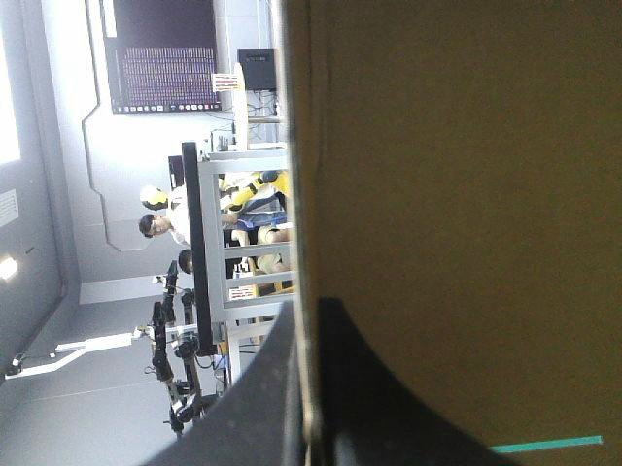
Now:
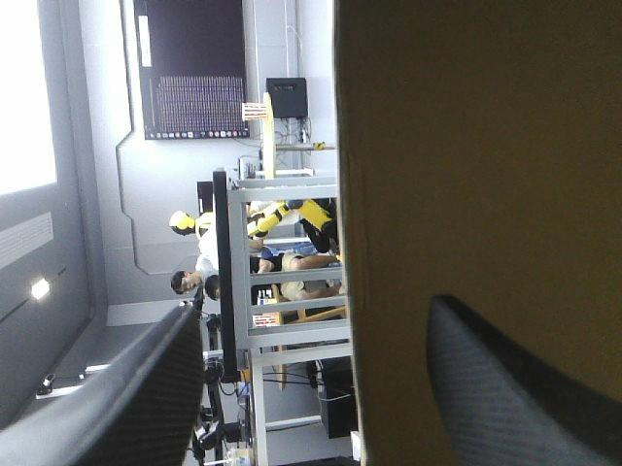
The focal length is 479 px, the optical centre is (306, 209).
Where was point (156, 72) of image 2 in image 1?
[122, 43]
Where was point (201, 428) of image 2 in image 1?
[178, 402]
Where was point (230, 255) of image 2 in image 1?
[203, 229]
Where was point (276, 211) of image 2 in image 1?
[250, 184]
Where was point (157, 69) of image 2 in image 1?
[123, 40]
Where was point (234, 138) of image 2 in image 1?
[206, 111]
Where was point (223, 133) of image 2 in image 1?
[194, 106]
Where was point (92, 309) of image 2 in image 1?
[64, 288]
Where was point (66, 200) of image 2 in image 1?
[31, 177]
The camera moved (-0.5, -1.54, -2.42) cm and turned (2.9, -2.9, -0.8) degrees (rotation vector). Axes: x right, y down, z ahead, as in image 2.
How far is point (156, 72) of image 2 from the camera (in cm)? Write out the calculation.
In image 1: (122, 43)
Lens distortion: small
Without the rotation = (122, 43) rotated by (-2.9, 2.9, 0.8) degrees = (154, 70)
Parallax in x = 154 − 156 = -2 px, too small to triangulate
Estimated depth ≈ 477.9 cm
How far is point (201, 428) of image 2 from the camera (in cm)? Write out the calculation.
In image 1: (178, 402)
Lens distortion: small
Without the rotation = (178, 402) rotated by (-2.9, 2.9, 0.8) degrees = (198, 427)
Parallax in x = 198 − 201 = -3 px, too small to triangulate
Estimated depth ≈ 213.8 cm
